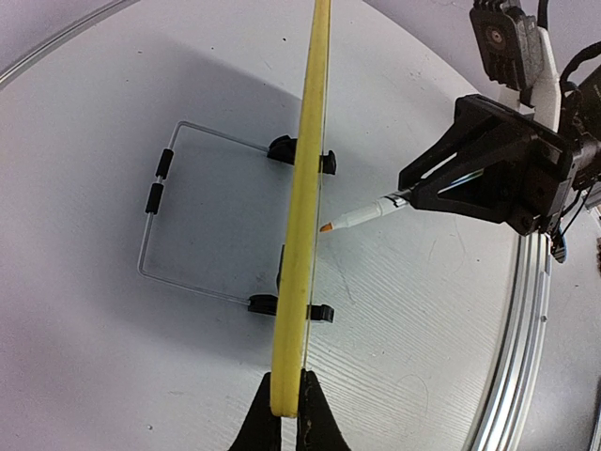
Which object lies further away from the lens, pixel [201, 272] or pixel [414, 182]?

Pixel [201, 272].

Does pixel [115, 334] fall at a range of less than 0.1 m from the camera? Return a boolean.

False

Estimate depth: pixel [358, 186].

0.355 m.

Is pixel [508, 100] more than 0.13 m from where the picture was taken? Return a boolean.

True

Please report the distance between the lens and pixel [242, 128].

0.329 m.

Given 0.54 m, is pixel [181, 157] nearer the camera than that? Return a boolean.

True

Judging from the image, how far is pixel [201, 272] from pixel [242, 128]?

0.159 m.

